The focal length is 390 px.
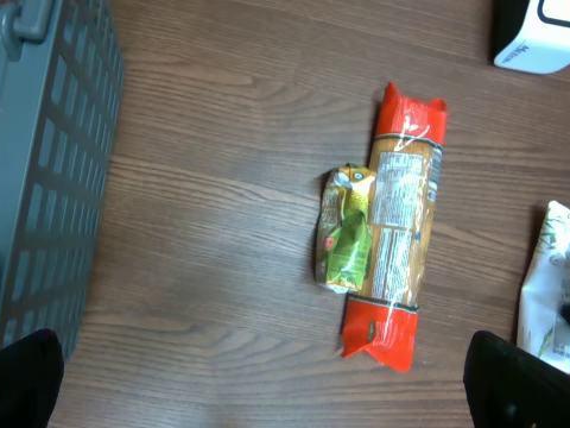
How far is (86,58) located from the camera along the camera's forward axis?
25.0 centimetres

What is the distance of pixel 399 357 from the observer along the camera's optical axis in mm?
415

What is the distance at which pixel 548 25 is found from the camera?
442 millimetres

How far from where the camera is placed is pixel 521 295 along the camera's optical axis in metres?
0.473

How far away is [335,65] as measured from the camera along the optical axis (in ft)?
1.523

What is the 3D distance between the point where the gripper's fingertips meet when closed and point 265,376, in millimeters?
356

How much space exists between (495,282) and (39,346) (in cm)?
49.8

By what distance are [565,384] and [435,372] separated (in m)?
0.431

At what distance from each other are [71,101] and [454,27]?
1.517 feet

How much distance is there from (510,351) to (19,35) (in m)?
0.224

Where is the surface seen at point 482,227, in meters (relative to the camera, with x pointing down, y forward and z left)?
(0.016, 0.478, -0.236)

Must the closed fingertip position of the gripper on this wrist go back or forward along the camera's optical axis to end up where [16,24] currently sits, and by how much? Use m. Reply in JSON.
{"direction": "forward", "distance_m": 0.075}

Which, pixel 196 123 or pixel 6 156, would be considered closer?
pixel 6 156

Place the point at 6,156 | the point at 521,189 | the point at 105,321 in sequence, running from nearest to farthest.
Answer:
the point at 6,156 → the point at 105,321 → the point at 521,189

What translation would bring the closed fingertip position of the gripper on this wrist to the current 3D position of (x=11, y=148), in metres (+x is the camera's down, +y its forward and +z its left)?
(-0.065, 0.077, 0.122)

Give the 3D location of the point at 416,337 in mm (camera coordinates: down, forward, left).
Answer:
(141, 452, -150)

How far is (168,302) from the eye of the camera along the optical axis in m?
0.410

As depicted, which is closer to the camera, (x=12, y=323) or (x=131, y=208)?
(x=12, y=323)

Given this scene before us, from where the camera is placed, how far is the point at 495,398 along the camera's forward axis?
0.261 ft

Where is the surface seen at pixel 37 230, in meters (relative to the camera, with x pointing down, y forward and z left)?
(0.009, 0.206, 0.139)

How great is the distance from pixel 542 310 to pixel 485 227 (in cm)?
11.2

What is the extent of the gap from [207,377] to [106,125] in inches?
11.00

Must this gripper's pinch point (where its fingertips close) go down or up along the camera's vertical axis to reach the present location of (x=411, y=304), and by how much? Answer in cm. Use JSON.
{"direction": "down", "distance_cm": 6.1}

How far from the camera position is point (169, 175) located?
42.1cm

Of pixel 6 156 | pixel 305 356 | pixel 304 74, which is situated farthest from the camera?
pixel 304 74

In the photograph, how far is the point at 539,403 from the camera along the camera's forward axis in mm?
69

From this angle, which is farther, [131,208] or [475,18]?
[475,18]
